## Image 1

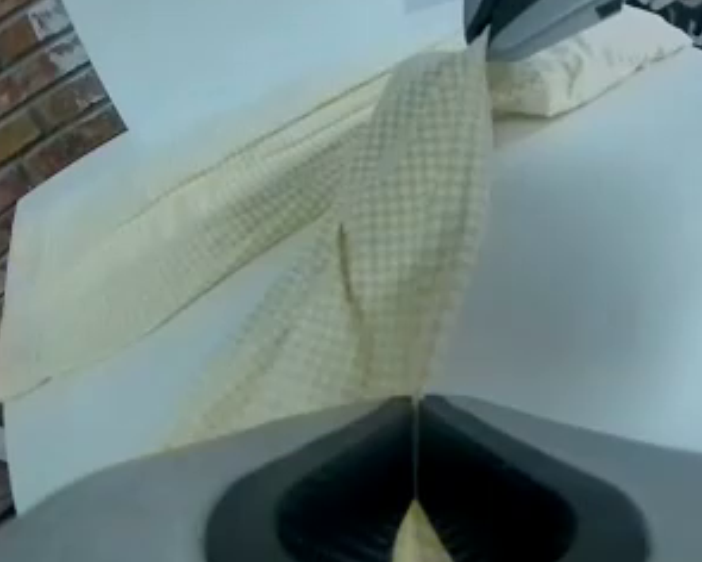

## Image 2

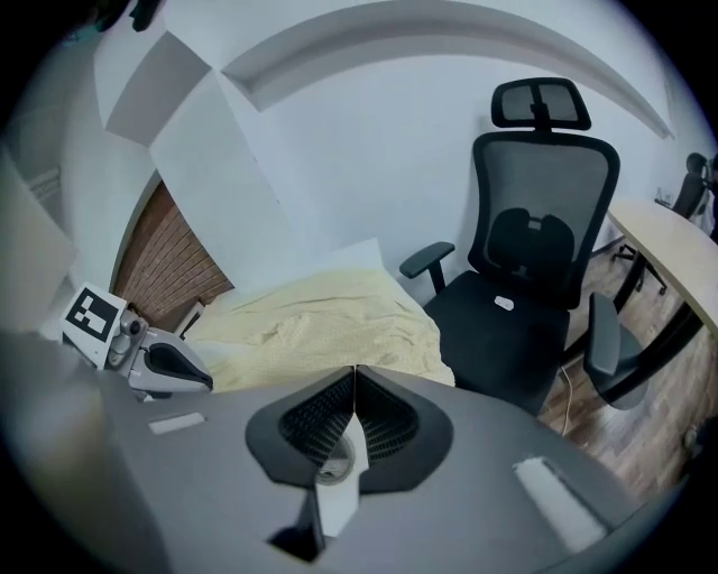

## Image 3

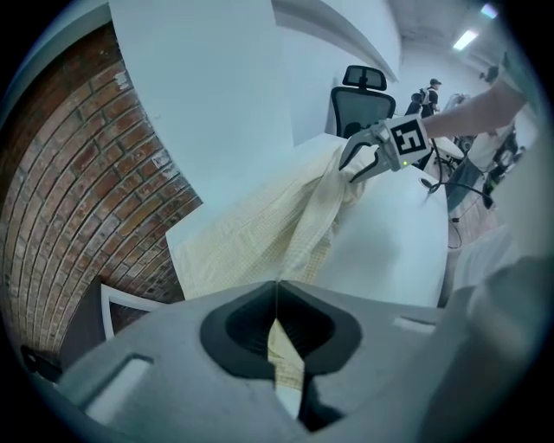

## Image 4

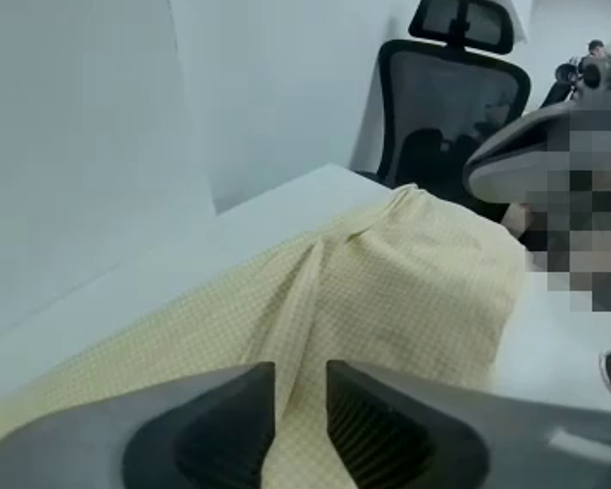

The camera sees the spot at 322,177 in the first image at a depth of 246 mm.
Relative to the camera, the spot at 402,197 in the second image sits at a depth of 622 mm.
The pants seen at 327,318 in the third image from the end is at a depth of 286 mm.
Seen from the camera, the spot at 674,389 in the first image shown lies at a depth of 128 mm.
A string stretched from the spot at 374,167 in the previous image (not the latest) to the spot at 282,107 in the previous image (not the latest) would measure 358 mm.
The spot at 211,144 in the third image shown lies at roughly 293 mm from the camera.
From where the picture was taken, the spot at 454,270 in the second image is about 827 mm away.
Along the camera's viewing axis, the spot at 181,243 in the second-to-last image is 286 mm out.
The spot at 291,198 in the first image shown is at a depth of 239 mm.
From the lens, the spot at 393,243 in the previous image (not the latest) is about 216 mm away.
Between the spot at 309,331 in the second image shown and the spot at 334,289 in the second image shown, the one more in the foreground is the spot at 309,331 in the second image shown.
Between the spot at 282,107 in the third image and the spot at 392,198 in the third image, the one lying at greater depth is the spot at 282,107 in the third image.
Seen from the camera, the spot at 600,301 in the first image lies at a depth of 160 mm.
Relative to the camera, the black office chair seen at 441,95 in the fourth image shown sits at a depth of 724 mm.
